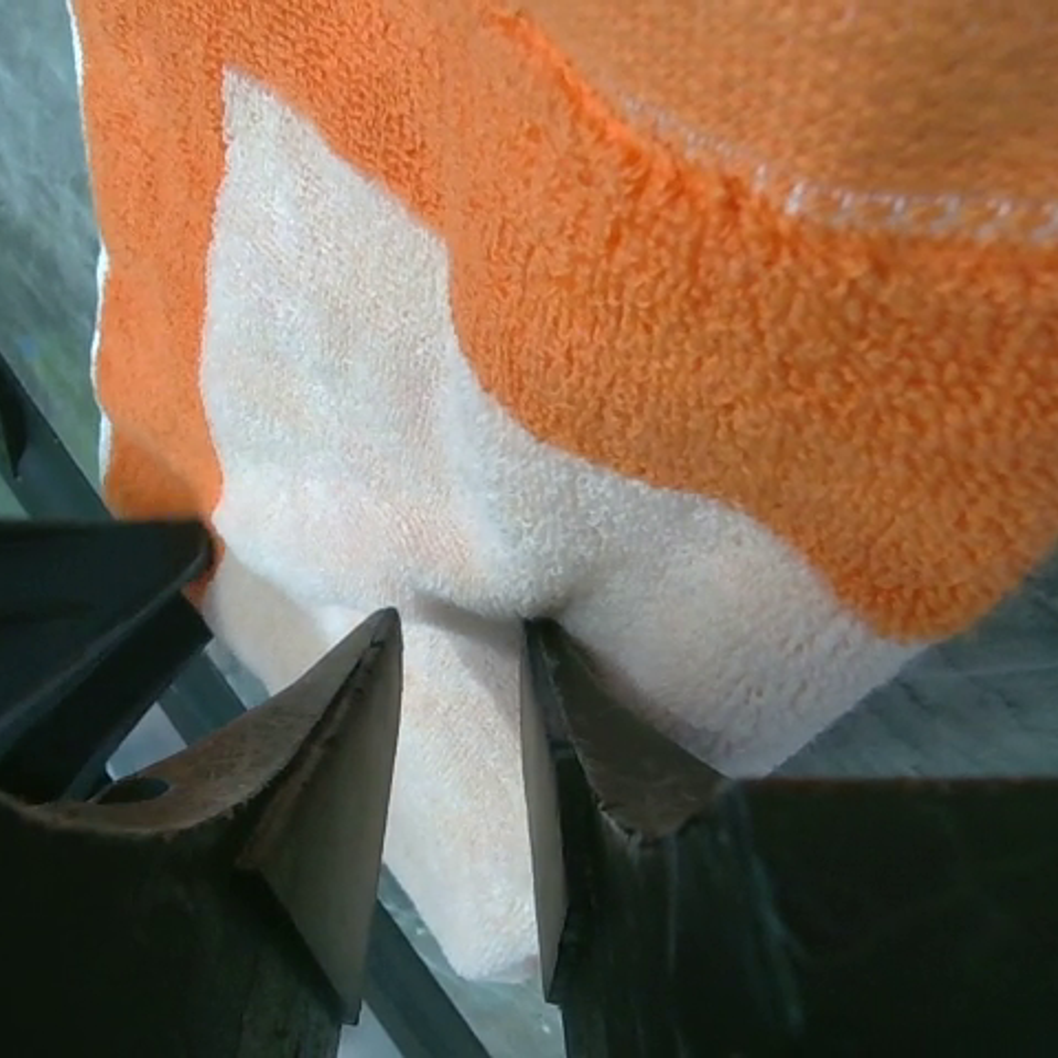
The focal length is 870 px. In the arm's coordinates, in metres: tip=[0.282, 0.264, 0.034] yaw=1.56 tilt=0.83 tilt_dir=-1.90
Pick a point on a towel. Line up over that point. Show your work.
Towel: at (719, 336)
Spot straight below the gripper: (466, 626)
Error right in the image ≈ 0.040 m
Error up in the image ≈ 0.067 m
Image right, in the arm's axes = (cos(yaw), sin(yaw)) = (cos(1.56), sin(1.56)) = (0.011, 1.000)
Image up, in the arm's axes = (-sin(yaw), cos(yaw)) = (-1.000, 0.011)
Move = error right × image right + error up × image up = 0.040 × (0.011, 1.000) + 0.067 × (-1.000, 0.011) = (-0.067, 0.041) m
Target = tip + move = (0.282, 0.264) + (-0.067, 0.041) = (0.215, 0.305) m
Length of the move = √((-0.067)² + 0.041²) = 0.079 m
Lined up already (within 0.02 m)? 0.079 ≥ 0.02, so no
